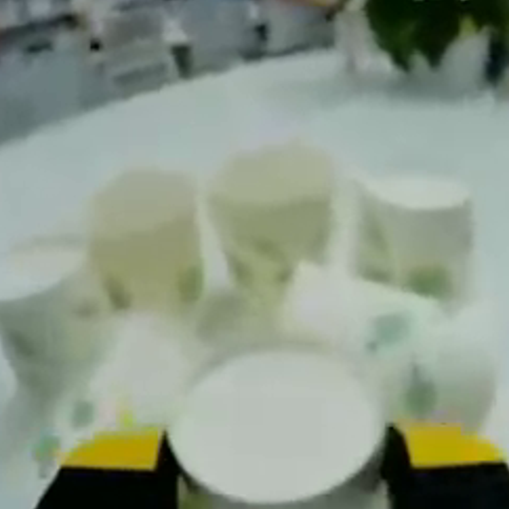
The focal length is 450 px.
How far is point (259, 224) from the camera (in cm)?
20.9
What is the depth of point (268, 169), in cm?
24.2
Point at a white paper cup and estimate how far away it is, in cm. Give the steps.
Location: (144, 215)
Edges: (89, 241), (200, 241)
Size in pixels = 200 - 89 = 111 px
Real size: about 5.5 cm
Depth = focal length * real size / size in pixels = 450 * 5.5 / 111 = 22.3 cm
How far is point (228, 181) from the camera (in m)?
0.230
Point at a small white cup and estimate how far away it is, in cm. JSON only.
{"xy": [415, 219], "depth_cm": 18.7}
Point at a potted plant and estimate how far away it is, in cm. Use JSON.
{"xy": [451, 9], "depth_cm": 59.4}
